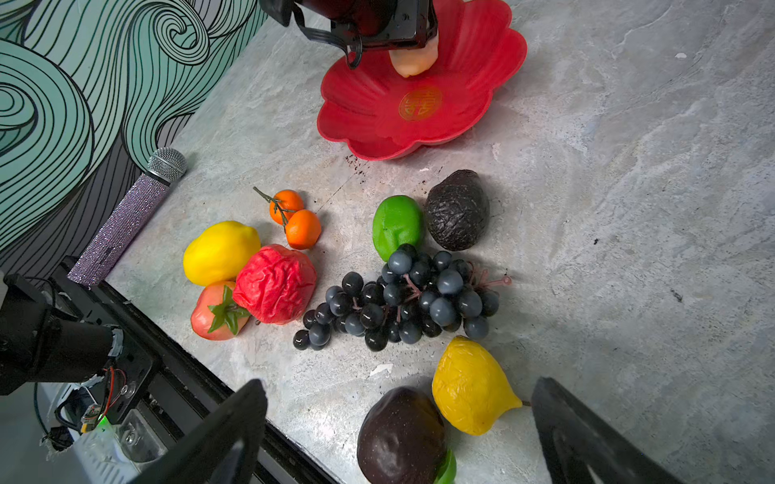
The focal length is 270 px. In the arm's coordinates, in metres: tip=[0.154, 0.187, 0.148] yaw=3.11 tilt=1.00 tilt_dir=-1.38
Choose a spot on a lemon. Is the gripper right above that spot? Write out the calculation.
Lemon: pixel (469, 385)
Going straight down, the gripper lands at: (444, 393)
Gap right in the picture ≈ 0.016 m
Gap up in the picture ≈ 0.004 m
Picture right, in the arm's axes = (cos(yaw), sin(yaw)) = (cos(3.11), sin(3.11)) = (-1.000, 0.032)
Picture up, in the arm's axes = (-sin(yaw), cos(yaw)) = (-0.032, -1.000)
Move = gap right × picture right + gap up × picture up = 0.016 × (-1.000, 0.032) + 0.004 × (-0.032, -1.000) = (-0.016, -0.003) m
Goal = tip + move = (0.154, 0.187) + (-0.016, -0.003) = (0.138, 0.184) m
Distance to move = √((-0.016)² + (-0.003)²) = 0.016 m
Lined up (within 0.02 m)? 0.016 < 0.02, so yes
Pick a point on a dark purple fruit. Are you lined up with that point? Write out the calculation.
Dark purple fruit: pixel (401, 436)
Going straight down, the gripper lands at: (444, 393)
Gap right in the picture ≈ -0.027 m
Gap up in the picture ≈ -0.021 m
Picture right, in the arm's axes = (cos(yaw), sin(yaw)) = (cos(3.11), sin(3.11)) = (-1.000, 0.032)
Picture up, in the arm's axes = (-sin(yaw), cos(yaw)) = (-0.032, -1.000)
Move = gap right × picture right + gap up × picture up = -0.027 × (-1.000, 0.032) + (-0.021) × (-0.032, -1.000) = (0.028, 0.020) m
Goal = tip + move = (0.154, 0.187) + (0.028, 0.020) = (0.182, 0.207) m
Distance to move = √(0.028² + 0.020²) = 0.034 m
Lined up (within 0.02 m)? 0.034 ≥ 0.02, so no
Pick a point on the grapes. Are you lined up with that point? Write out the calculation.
Grapes: pixel (403, 301)
Going straight down, the gripper lands at: (444, 393)
Gap right in the picture ≈ -0.030 m
Gap up in the picture ≈ 0.061 m
Picture right, in the arm's axes = (cos(yaw), sin(yaw)) = (cos(3.11), sin(3.11)) = (-1.000, 0.032)
Picture up, in the arm's axes = (-sin(yaw), cos(yaw)) = (-0.032, -1.000)
Move = gap right × picture right + gap up × picture up = -0.030 × (-1.000, 0.032) + 0.061 × (-0.032, -1.000) = (0.028, -0.062) m
Goal = tip + move = (0.154, 0.187) + (0.028, -0.062) = (0.182, 0.125) m
Distance to move = √(0.028² + (-0.062)²) = 0.068 m
Lined up (within 0.02 m)? 0.068 ≥ 0.02, so no
